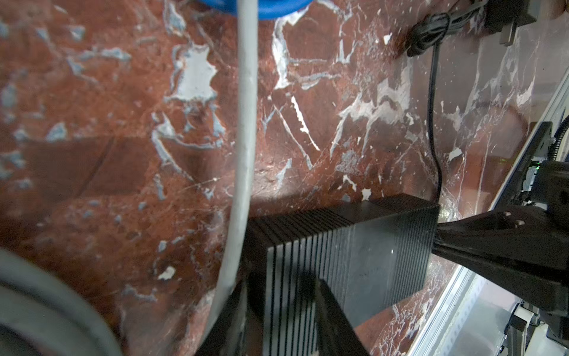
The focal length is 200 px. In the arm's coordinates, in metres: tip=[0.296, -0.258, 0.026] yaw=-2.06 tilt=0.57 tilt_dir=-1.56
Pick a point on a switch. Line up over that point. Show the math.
Switch: pixel (354, 246)
Going straight down, the gripper lands at: (281, 293)
Offset right in the image ≈ 0.040 m
Offset up in the image ≈ 0.014 m
Image right, in the arm's axes = (cos(yaw), sin(yaw)) = (cos(-2.06), sin(-2.06)) = (-0.470, -0.883)
Image up, in the arm's axes = (-sin(yaw), cos(yaw)) = (0.883, -0.470)
Move = offset right × image right + offset up × image up = 0.040 × (-0.470, -0.883) + 0.014 × (0.883, -0.470) = (-0.006, -0.042) m
New position = tip + move = (0.296, -0.258) + (-0.006, -0.042) = (0.290, -0.300) m
Length of the move = √((-0.006)² + (-0.042)²) = 0.042 m
Lined up before moving (within 0.02 m)? 0.042 ≥ 0.02, so no
